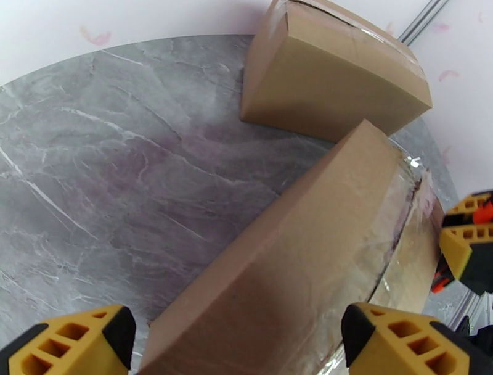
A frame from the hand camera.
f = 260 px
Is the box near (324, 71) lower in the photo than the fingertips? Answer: No.
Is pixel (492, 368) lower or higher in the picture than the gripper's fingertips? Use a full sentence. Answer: In the picture, pixel (492, 368) appears lower than the gripper's fingertips.
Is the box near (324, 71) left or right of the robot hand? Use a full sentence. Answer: Compared with the jaws, the box near (324, 71) is off to the right.
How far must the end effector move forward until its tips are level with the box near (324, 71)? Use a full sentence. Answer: Projected onto the approach axis, the distance from the fingertips to the box near (324, 71) comes to 21.4 centimetres.
